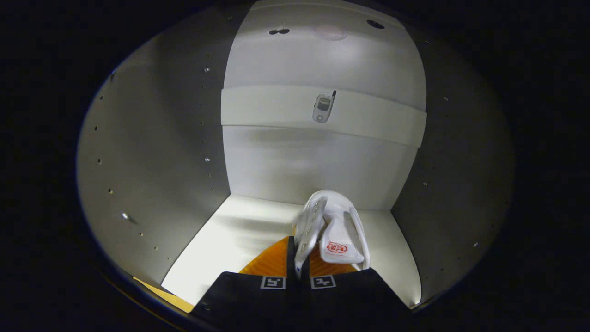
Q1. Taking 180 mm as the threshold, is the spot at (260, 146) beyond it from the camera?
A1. Yes

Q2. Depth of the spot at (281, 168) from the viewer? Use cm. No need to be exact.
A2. I'd say 24 cm.

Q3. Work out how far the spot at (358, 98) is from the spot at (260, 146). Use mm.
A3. Roughly 164 mm.

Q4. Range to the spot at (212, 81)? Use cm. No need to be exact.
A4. Around 16 cm.

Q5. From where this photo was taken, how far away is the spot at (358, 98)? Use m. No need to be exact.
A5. It's about 0.18 m away.

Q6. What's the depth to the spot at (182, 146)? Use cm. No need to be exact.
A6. Close to 14 cm.

